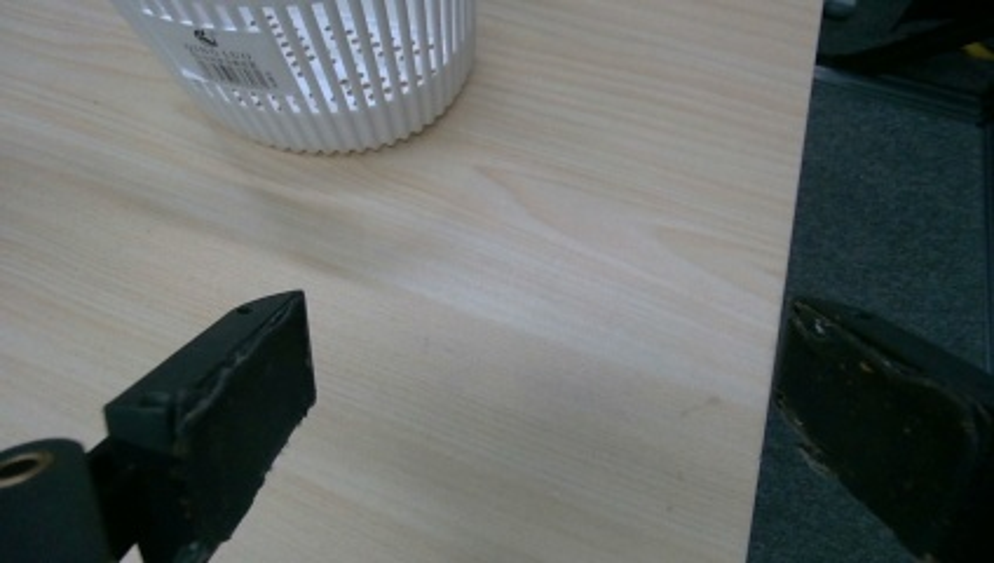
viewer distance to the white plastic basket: 0.198 m
